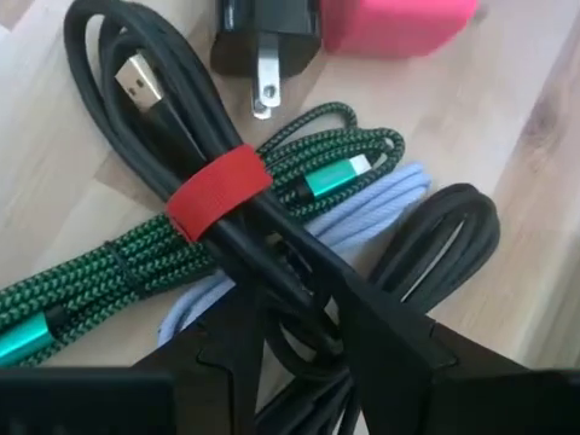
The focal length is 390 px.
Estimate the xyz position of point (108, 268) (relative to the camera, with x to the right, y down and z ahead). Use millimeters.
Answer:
(-50, 14, 104)

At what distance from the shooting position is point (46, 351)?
3.95 inches

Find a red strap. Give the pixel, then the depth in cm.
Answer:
(221, 181), 9.4 cm

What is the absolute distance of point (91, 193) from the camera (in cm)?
11.1

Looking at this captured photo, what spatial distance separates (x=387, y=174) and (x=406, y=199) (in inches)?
0.40

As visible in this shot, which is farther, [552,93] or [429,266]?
[552,93]

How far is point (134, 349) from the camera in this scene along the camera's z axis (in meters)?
0.11

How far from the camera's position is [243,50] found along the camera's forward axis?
0.353 feet

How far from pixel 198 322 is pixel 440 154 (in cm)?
11.5

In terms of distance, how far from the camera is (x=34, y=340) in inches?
3.79

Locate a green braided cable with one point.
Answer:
[108, 290]

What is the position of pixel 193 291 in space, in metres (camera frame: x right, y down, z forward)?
(-0.028, 0.021, 0.111)

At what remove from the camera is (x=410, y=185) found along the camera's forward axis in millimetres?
128

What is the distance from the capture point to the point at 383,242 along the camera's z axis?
0.14 metres

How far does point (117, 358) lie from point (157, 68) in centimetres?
8.2

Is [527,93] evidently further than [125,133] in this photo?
Yes

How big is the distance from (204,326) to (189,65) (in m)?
0.07

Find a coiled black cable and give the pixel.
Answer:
(156, 115)

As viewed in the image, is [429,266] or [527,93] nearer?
[429,266]

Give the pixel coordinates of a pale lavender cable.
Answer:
[366,206]

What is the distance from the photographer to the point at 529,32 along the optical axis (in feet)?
0.55
